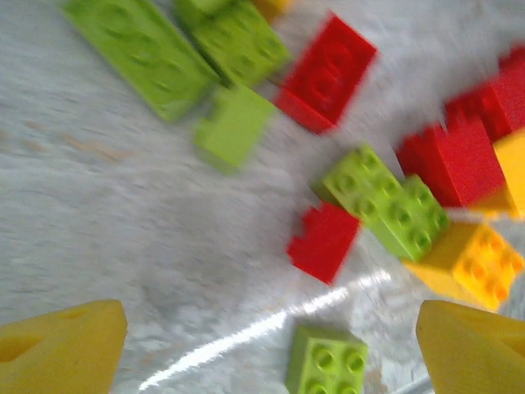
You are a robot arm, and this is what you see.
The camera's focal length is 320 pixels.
Q1. If the items were listed from top to bottom as they appear in the image, would the lime-green brick near [326, 361] come before the red brick near [324, 240]? Answer in JSON.
A1. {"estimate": "no"}

Q2. If pixel rows were numbered from the bottom of the photo upward, which of the lime-green brick near [326, 361] or the red brick near [324, 240] would sit on a higher-numbered row? Answer in JSON.
A2. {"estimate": "the red brick"}

